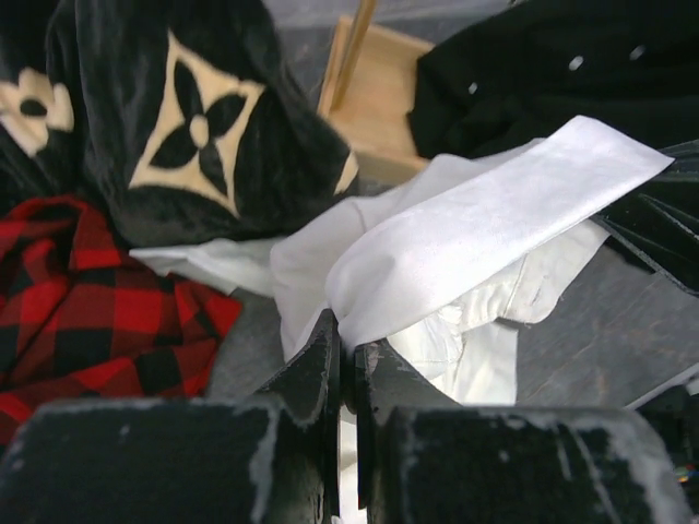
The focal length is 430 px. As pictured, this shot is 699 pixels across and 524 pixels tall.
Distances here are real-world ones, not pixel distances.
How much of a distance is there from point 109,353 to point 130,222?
4.97 inches

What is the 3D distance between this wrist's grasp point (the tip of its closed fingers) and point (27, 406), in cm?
25.5

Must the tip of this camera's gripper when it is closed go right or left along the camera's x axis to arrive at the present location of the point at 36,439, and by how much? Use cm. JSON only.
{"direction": "left", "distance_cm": 2.3}

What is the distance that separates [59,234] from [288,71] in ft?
0.84

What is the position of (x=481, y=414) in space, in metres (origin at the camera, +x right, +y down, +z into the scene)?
(0.010, 0.012, 0.034)

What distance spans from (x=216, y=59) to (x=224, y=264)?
0.20m

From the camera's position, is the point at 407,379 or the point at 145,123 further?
the point at 145,123

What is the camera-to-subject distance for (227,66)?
0.39 m

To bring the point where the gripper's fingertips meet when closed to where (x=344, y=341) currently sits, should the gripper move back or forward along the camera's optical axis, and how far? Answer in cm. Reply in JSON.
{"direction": "back", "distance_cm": 3.6}

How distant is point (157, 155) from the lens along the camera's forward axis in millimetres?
384

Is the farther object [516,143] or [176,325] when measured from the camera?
[516,143]

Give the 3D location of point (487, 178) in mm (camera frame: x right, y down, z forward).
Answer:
(50, -32, 163)

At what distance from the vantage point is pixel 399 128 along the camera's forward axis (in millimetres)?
636

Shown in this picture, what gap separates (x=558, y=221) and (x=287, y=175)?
1.033ft

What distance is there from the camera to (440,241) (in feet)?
0.41

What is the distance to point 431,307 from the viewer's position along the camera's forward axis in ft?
0.37

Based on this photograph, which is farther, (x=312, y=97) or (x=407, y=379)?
(x=312, y=97)

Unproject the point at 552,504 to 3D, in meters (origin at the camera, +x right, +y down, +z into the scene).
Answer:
(0.014, 0.017, 0.030)

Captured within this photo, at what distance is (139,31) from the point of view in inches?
14.79

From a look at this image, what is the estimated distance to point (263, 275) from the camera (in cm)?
45.4

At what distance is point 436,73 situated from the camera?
63.2cm

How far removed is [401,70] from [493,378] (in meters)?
0.49

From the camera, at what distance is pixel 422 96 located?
643mm

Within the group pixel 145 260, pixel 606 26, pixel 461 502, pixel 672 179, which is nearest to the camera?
pixel 461 502

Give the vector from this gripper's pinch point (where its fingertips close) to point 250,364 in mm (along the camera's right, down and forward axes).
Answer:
(-113, 93, 316)

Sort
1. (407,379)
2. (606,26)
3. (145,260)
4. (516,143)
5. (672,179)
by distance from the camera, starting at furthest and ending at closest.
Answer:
(606,26)
(516,143)
(145,260)
(672,179)
(407,379)

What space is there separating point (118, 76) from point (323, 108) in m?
0.25
